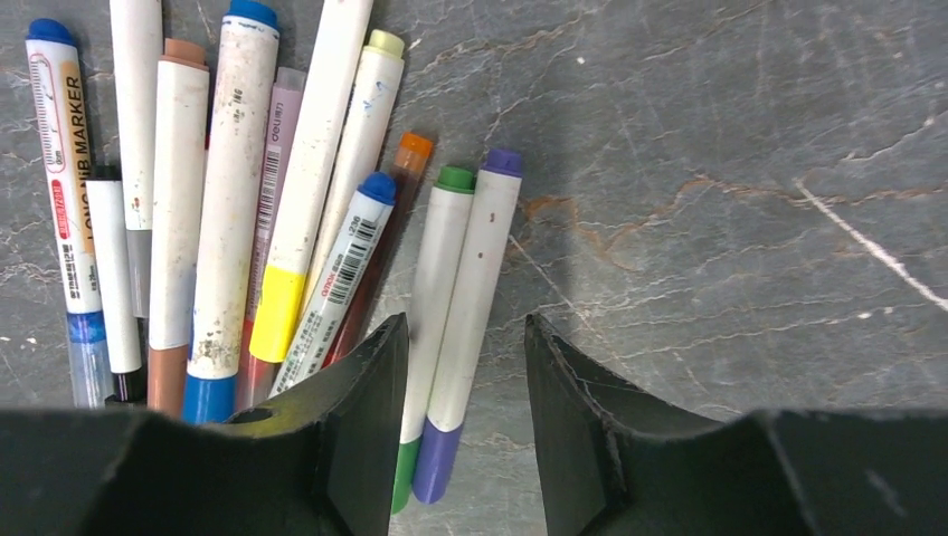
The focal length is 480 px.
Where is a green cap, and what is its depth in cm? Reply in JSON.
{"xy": [455, 179], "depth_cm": 14.6}
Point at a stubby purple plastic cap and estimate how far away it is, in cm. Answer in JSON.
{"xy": [504, 162], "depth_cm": 14.3}
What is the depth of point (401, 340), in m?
0.13
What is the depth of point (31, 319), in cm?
17.7
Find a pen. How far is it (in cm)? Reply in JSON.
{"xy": [248, 28], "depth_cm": 13.6}
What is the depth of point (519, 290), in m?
0.16
